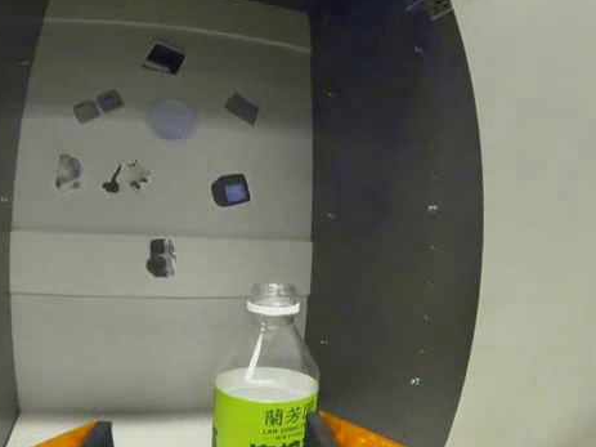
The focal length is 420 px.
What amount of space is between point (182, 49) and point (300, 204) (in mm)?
260

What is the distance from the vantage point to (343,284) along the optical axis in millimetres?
438

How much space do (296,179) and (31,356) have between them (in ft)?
1.271

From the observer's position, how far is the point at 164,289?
417mm

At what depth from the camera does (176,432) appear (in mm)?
375

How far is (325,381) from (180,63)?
0.457 meters

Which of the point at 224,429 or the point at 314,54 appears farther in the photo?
the point at 314,54

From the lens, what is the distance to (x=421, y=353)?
12.72 inches

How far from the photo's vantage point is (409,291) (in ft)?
1.137

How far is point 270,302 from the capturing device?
23.2 cm

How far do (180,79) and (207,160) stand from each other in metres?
0.118

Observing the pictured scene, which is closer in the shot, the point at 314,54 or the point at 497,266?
the point at 497,266

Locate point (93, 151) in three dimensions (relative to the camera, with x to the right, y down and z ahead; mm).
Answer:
(-215, -90, 394)

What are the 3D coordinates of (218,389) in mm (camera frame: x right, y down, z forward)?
(-43, 111, 220)

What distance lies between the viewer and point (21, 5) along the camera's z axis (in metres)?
0.273

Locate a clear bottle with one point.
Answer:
[264, 419]

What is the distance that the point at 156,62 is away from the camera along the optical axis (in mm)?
431

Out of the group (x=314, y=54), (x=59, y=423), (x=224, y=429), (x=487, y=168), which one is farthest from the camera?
(x=314, y=54)
